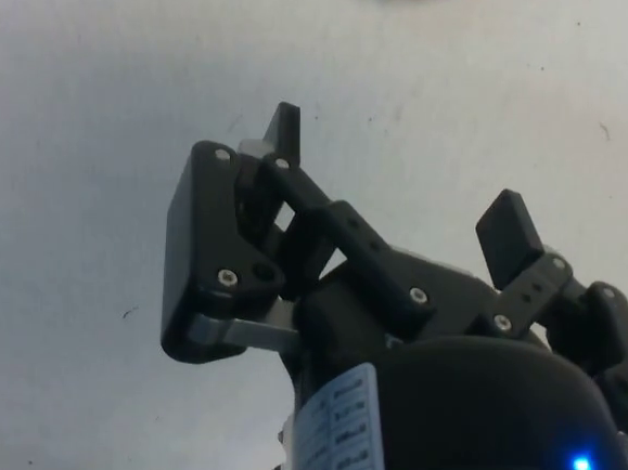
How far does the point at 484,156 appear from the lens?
425mm

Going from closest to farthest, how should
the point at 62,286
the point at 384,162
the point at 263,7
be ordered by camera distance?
the point at 263,7, the point at 384,162, the point at 62,286

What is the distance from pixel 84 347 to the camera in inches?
20.02

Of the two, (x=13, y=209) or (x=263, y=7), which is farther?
(x=13, y=209)

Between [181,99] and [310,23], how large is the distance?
0.087 meters

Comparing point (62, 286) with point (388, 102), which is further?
point (62, 286)

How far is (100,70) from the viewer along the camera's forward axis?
37.7cm

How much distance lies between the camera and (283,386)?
21.63 inches

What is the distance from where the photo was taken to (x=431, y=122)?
16.09 inches

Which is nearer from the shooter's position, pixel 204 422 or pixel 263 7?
pixel 263 7

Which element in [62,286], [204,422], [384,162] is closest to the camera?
[384,162]

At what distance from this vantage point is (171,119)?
397mm

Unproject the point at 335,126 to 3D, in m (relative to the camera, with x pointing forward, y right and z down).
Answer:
(0.406, 0.013, -0.067)

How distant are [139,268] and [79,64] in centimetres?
15.0

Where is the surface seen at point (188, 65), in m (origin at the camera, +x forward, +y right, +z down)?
(0.378, -0.071, -0.096)

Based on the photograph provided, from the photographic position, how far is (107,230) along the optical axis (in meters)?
0.444

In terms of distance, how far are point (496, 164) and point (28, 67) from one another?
286 mm

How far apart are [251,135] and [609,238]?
0.264 m

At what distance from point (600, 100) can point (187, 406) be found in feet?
1.286

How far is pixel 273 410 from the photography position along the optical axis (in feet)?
1.861

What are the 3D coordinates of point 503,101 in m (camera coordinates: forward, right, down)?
(0.403, 0.114, -0.080)

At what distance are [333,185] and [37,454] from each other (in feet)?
1.241

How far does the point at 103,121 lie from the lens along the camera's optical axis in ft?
1.299
